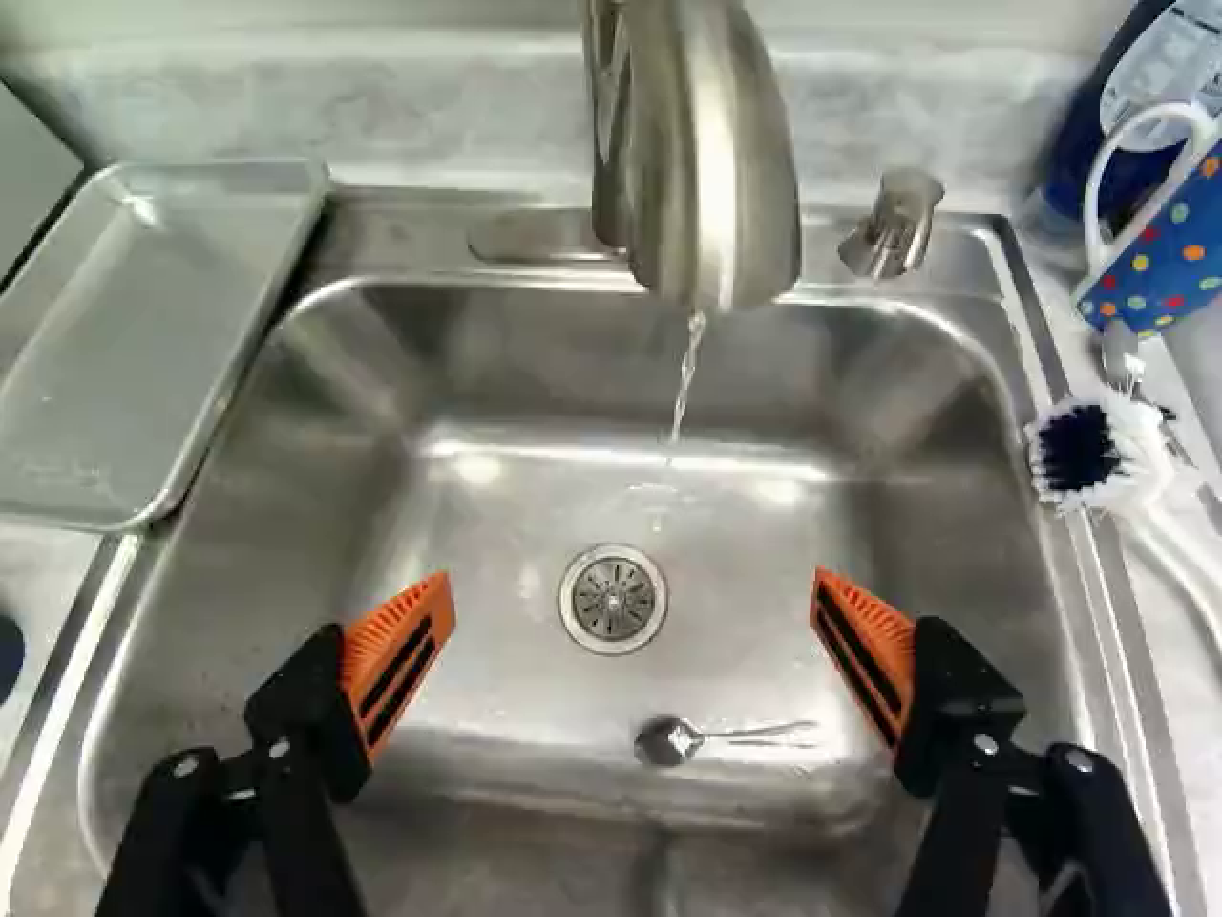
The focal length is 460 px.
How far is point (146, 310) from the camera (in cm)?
35.4
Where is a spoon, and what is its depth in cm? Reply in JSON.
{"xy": [669, 742], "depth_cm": 42.7}
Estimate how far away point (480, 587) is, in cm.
47.9
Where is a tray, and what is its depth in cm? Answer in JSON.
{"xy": [144, 344], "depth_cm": 34.0}
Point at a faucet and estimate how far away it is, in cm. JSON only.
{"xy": [716, 172], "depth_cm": 12.0}
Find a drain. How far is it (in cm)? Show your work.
Pixel: (611, 598)
Opposite edges: (563, 575), (662, 625)
Size in pixels = sqrt((662 - 563)^2 + (625 - 575)^2) = 111 px
Real size ≈ 11.5 cm
Depth = focal length * real size / size in pixels = 460 * 11.5 / 111 = 47.7 cm
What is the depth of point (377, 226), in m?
0.383
